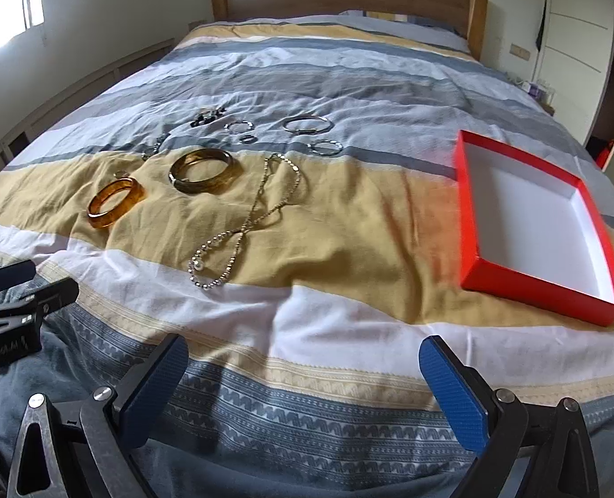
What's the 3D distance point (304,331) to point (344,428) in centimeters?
They're about 7 cm apart.
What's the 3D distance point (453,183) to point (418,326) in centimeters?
They're about 18 cm apart.
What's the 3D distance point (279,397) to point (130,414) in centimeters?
They're about 10 cm apart.
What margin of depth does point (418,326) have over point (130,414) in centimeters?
Estimated 11 cm.
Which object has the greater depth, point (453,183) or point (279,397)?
I'd go with point (453,183).
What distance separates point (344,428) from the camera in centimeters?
Somewhere near 13 cm.
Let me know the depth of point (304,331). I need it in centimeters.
It's roughly 17 cm from the lens.
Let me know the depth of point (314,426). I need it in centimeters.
Approximately 13 cm.
